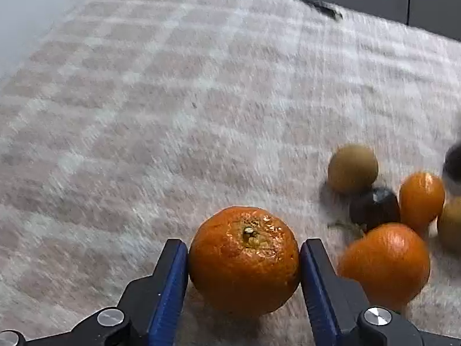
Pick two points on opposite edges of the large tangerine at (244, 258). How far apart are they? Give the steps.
Physical span ≈ 3.8 cm
Endpoints: (244, 206), (244, 317)
Apparent span = 317 − 206 = 111 px
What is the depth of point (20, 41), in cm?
24.9
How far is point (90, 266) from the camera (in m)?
0.134
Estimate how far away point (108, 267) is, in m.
0.135
